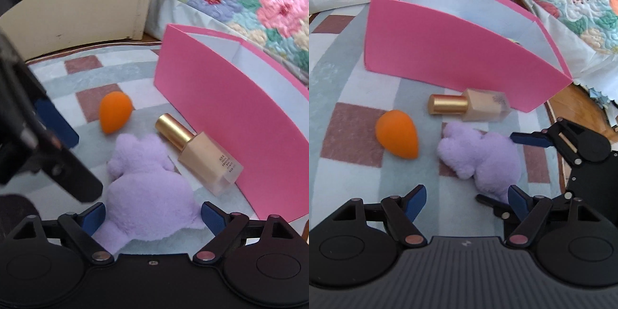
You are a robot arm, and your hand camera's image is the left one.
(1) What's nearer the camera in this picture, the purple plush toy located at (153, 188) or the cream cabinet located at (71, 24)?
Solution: The purple plush toy is nearer the lens.
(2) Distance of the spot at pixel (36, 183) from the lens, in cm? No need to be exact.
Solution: About 16 cm from the camera.
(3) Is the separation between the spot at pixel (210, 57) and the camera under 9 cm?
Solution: no
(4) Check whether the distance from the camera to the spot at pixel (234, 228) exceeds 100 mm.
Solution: no
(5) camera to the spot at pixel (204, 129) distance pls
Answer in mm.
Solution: 222 mm from the camera.
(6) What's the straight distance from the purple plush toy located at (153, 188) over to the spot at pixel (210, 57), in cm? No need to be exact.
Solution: Close to 15 cm.
